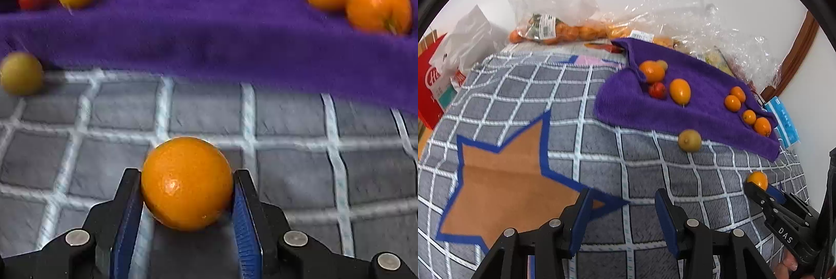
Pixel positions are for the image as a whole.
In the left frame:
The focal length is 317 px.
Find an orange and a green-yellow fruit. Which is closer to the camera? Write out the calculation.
Orange: pixel (187, 183), depth ≈ 10.2 cm
Green-yellow fruit: pixel (20, 73), depth ≈ 15.9 cm
Compare the depths: 10.2 < 15.9
Closer: orange
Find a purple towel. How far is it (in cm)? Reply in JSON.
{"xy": [180, 16], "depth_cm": 14.9}
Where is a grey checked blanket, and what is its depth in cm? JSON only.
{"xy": [26, 159], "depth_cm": 14.5}
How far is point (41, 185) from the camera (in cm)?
13.6
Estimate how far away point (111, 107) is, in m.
0.163
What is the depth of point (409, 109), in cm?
14.2
